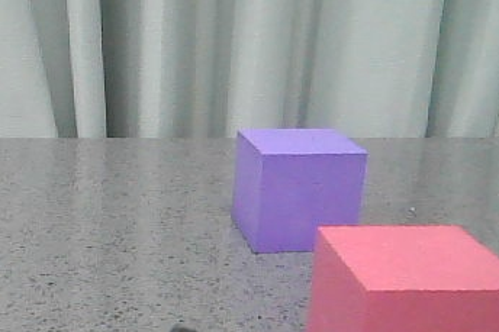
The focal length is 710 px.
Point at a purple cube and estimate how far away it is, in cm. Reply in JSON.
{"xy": [298, 174], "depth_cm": 39.7}
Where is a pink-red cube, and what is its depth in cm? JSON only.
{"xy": [419, 319], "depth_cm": 24.2}
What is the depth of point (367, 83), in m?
0.67
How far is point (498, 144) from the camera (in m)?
0.67
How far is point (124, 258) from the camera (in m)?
0.40
